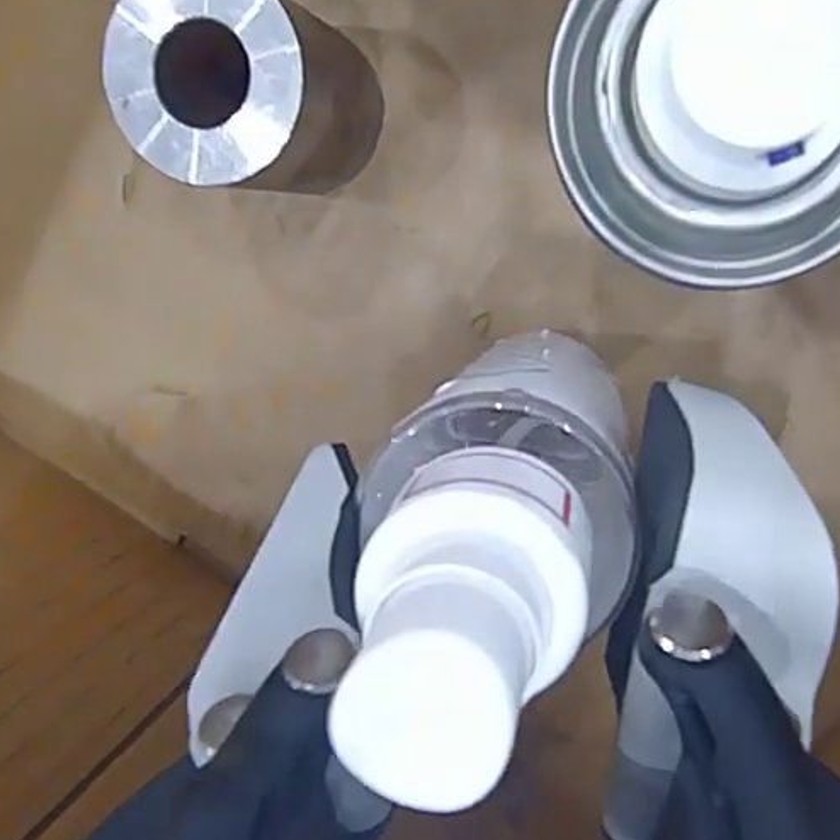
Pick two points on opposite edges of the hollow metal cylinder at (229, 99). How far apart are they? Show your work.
Actual size ≈ 3.8 cm
Endpoints: (174, 180), (295, 3)
Apparent size = sqrt((295 - 174)^2 + (180 - 3)^2) = 214 px
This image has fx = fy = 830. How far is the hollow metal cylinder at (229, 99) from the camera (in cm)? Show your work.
Depth = focal length * actual size / apparent size = 830 * 3.8 / 214 = 14.7 cm
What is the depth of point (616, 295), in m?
0.19
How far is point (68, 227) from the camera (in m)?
0.21
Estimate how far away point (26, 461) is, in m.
0.22
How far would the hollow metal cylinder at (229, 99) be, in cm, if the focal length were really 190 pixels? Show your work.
Depth = focal length * actual size / apparent size = 190 * 3.8 / 214 = 3.4 cm
